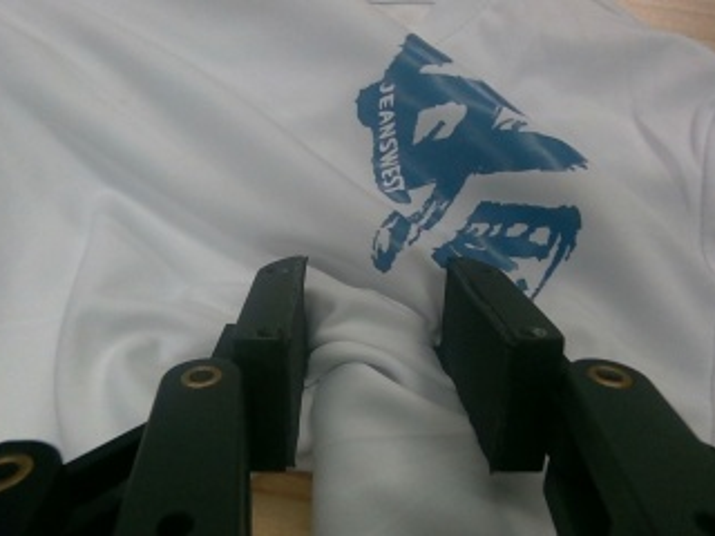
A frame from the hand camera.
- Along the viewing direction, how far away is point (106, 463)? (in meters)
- ~0.060m
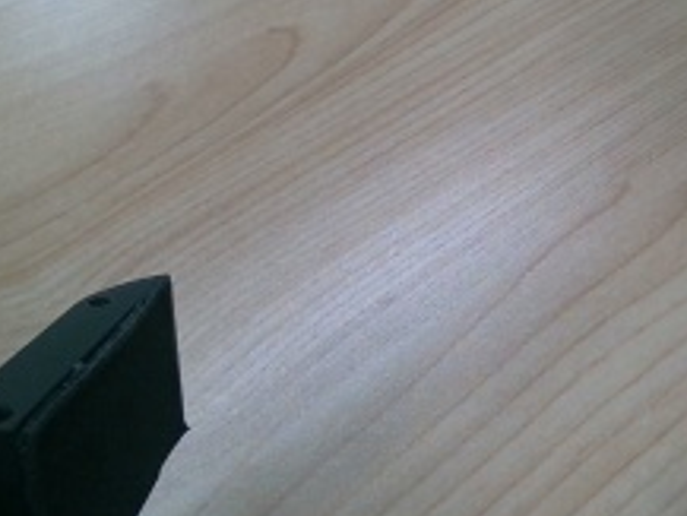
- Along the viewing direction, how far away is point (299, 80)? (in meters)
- ~0.194m
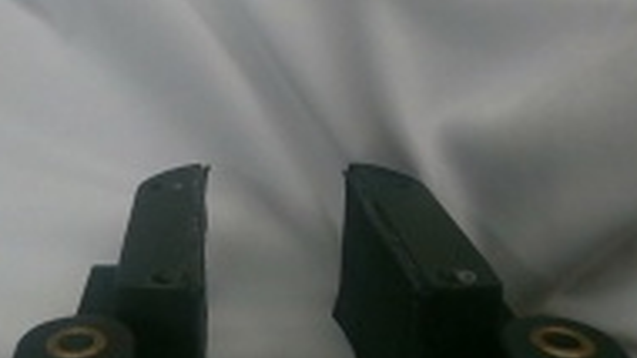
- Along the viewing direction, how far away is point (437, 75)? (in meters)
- ~0.110m
